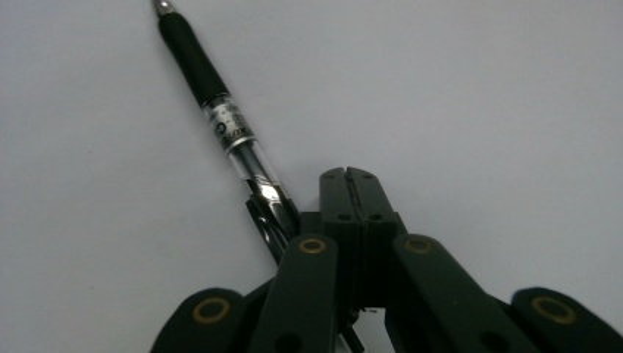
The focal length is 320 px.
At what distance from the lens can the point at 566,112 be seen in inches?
5.13

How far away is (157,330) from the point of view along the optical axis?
98 millimetres

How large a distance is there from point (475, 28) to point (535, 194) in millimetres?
75

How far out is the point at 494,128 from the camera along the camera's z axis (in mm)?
126

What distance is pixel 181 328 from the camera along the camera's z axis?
53mm

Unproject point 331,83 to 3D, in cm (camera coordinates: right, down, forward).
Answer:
(0.8, -3.6, 12.5)

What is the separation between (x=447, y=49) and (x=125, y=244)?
144mm

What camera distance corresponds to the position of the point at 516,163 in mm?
123

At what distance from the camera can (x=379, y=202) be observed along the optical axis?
82 mm

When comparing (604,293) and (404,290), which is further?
(604,293)

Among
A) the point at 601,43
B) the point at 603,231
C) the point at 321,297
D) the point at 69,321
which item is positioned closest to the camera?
the point at 321,297

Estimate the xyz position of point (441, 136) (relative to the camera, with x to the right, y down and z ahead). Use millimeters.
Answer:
(51, -15, 123)

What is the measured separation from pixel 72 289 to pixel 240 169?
0.209 ft

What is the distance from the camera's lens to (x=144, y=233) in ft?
0.344

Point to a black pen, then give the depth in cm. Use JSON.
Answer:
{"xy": [213, 111], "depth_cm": 11.3}

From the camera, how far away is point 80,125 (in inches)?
4.42

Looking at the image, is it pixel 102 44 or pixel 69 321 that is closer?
pixel 69 321

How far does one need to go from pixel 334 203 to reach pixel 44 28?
130mm
